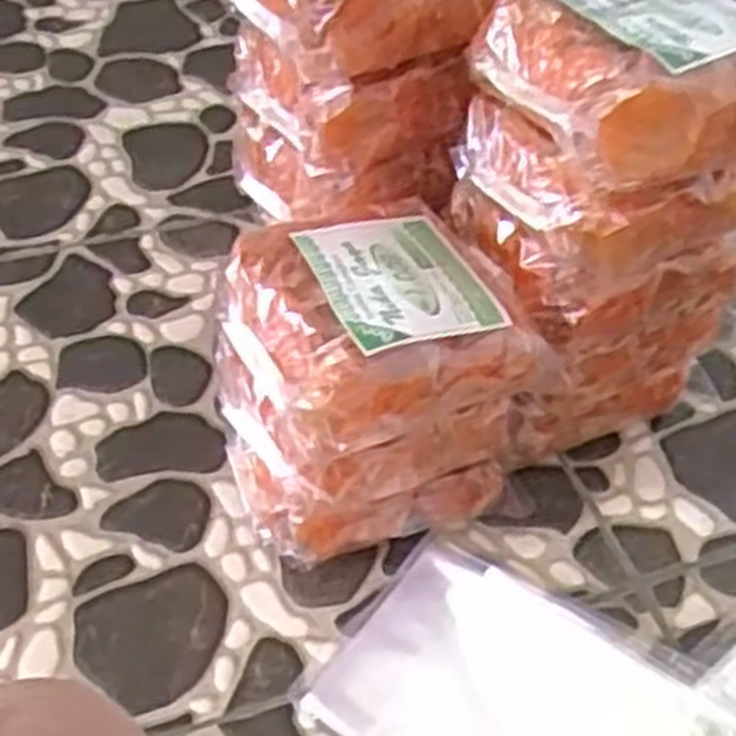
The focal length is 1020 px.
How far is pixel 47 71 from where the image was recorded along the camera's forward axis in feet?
2.918

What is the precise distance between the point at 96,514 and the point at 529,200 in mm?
324

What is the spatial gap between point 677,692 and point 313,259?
296mm

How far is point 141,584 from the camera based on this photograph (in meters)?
0.605

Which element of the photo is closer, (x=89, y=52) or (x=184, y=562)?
(x=184, y=562)

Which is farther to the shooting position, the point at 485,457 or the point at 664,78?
the point at 485,457

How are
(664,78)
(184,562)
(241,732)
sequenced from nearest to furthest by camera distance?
(664,78) → (241,732) → (184,562)

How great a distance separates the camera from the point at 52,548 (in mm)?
615

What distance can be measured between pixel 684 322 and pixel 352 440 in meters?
0.238

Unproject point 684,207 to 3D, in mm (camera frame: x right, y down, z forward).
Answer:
(161, -82, 524)

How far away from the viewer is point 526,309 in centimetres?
56.9

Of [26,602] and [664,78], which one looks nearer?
[664,78]

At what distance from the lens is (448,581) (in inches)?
24.36

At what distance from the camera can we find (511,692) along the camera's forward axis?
1.867 ft

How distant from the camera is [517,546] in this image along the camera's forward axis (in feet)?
2.103

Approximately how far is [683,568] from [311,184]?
330 millimetres

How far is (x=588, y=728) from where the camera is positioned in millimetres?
554

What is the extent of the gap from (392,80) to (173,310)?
26.8cm

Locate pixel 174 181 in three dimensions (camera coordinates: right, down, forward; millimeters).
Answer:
(-159, -154, 835)

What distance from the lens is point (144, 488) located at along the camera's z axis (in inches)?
25.48

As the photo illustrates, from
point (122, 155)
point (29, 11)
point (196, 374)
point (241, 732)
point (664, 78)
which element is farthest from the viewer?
point (29, 11)

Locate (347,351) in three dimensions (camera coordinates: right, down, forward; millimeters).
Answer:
(-10, -8, 497)

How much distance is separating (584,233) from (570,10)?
0.108 metres
